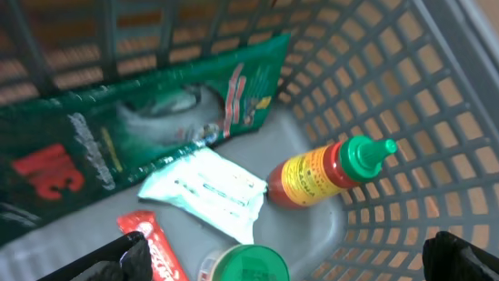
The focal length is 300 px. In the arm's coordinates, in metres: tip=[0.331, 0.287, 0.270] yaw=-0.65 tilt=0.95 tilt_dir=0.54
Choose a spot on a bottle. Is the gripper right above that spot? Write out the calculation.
Bottle: at (330, 169)
Going straight down, the gripper lands at: (177, 257)
Gap right in the image ≈ 0.108 m
Gap up in the image ≈ 0.077 m
Image right, in the arm's axes = (cos(yaw), sin(yaw)) = (cos(-0.65), sin(-0.65)) = (0.796, -0.605)
Image up, in the arm's axes = (-sin(yaw), cos(yaw)) = (0.605, 0.796)
Move = gap right × image right + gap up × image up = 0.108 × (0.796, -0.605) + 0.077 × (0.605, 0.796) = (0.133, -0.004) m
Target = tip + move = (0.331, 0.287) + (0.133, -0.004) = (0.464, 0.283) m
Distance to move = √(0.133² + (-0.004)²) = 0.133 m
Lined up (within 0.02 m)? 0.133 ≥ 0.02, so no
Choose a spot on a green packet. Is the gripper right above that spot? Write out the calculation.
Green packet: at (87, 140)
Going straight down, the gripper lands at: (177, 257)
Gap right in the image ≈ -0.087 m
Gap up in the image ≈ 0.077 m
Image right, in the arm's axes = (cos(yaw), sin(yaw)) = (cos(-0.65), sin(-0.65)) = (0.796, -0.605)
Image up, in the arm's axes = (-sin(yaw), cos(yaw)) = (0.605, 0.796)
Move = gap right × image right + gap up × image up = -0.087 × (0.796, -0.605) + 0.077 × (0.605, 0.796) = (-0.023, 0.114) m
Target = tip + move = (0.331, 0.287) + (-0.023, 0.114) = (0.308, 0.401) m
Distance to move = √((-0.023)² + 0.114²) = 0.116 m
Lined up (within 0.02 m)? 0.116 ≥ 0.02, so no
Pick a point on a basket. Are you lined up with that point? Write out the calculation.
Basket: at (394, 74)
Going straight down, the gripper lands at: (177, 257)
Gap right in the image ≈ 0.158 m
Gap up in the image ≈ 0.172 m
Image right, in the arm's axes = (cos(yaw), sin(yaw)) = (cos(-0.65), sin(-0.65)) = (0.796, -0.605)
Image up, in the arm's axes = (-sin(yaw), cos(yaw)) = (0.605, 0.796)
Move = gap right × image right + gap up × image up = 0.158 × (0.796, -0.605) + 0.172 × (0.605, 0.796) = (0.230, 0.041) m
Target = tip + move = (0.331, 0.287) + (0.230, 0.041) = (0.561, 0.328) m
Distance to move = √(0.230² + 0.041²) = 0.234 m
Lined up (within 0.02 m)? 0.234 ≥ 0.02, so no
